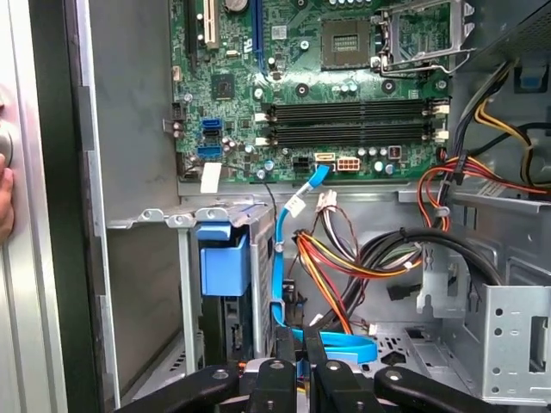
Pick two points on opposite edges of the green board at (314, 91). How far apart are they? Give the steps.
True span: about 24.2 cm
Opposite edges: (174, 91), (447, 91)
Span in pixels = 447 - 174 = 273 px
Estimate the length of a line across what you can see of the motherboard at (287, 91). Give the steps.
True span: about 24.3 cm
Opposite edges: (174, 91), (448, 91)
Span in pixels = 448 - 174 = 274 px
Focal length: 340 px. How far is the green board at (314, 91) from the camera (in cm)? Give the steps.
Depth = focal length * true span / span in pixels = 340 * 24.2 / 273 = 30.1 cm
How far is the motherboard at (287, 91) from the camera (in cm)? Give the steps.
Depth = focal length * true span / span in pixels = 340 * 24.3 / 274 = 30.2 cm
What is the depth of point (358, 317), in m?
0.334
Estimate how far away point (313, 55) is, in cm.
29.8
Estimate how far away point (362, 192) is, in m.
0.315
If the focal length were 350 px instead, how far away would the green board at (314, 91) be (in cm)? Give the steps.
Depth = focal length * true span / span in pixels = 350 * 24.2 / 273 = 31.0 cm
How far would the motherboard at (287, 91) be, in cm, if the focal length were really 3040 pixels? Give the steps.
Depth = focal length * true span / span in pixels = 3040 * 24.3 / 274 = 269.6 cm
